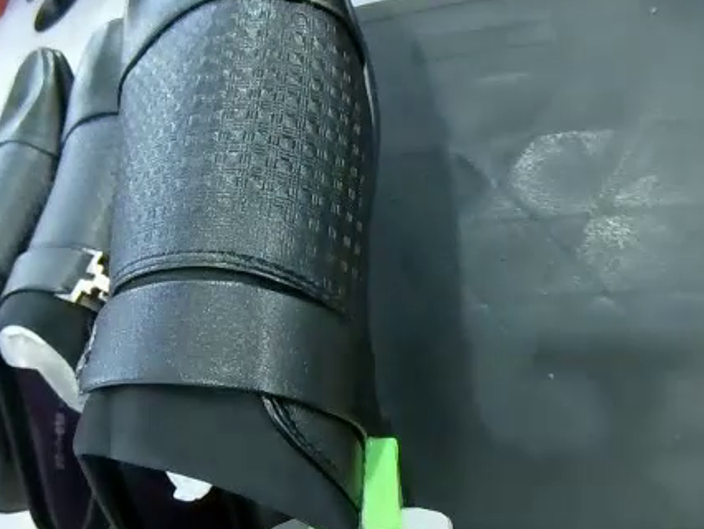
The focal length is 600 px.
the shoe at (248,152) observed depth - 0.123 meters
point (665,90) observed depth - 0.215 meters
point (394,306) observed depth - 0.260 meters
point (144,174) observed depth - 0.126 meters
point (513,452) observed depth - 0.234 meters
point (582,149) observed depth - 0.230 meters
